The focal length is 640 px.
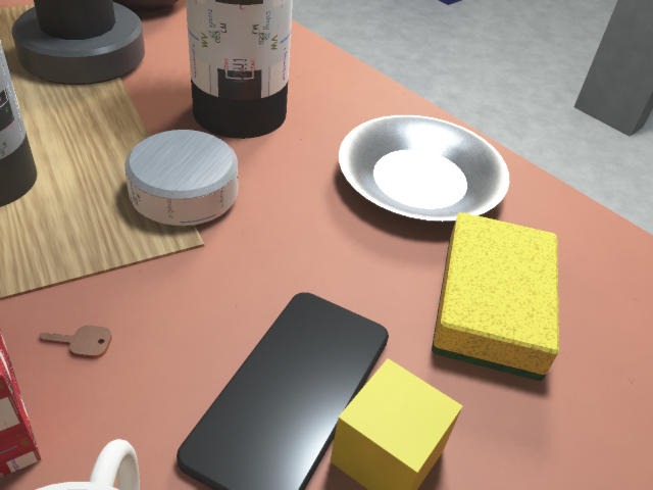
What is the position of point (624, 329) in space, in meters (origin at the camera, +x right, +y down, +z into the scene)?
(0.212, 0.060, 0.458)

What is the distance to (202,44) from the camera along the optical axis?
52.7 cm

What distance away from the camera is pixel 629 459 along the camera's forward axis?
0.384 metres

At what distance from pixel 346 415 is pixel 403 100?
40.3 cm

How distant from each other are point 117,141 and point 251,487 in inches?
13.29

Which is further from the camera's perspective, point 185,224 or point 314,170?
point 314,170

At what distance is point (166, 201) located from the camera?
46.7 centimetres

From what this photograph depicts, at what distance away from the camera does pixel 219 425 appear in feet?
1.204

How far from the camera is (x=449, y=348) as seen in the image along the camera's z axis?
418 millimetres

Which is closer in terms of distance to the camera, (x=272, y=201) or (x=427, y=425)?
(x=427, y=425)

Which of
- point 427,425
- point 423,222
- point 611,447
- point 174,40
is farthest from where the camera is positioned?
point 174,40

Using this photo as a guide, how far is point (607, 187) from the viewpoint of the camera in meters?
2.113

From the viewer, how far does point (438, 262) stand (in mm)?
489

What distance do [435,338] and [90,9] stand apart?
43.8 cm

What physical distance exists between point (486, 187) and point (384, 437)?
0.281 metres

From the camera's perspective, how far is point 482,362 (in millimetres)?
420

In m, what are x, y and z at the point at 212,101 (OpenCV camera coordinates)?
(-0.099, -0.125, 0.560)
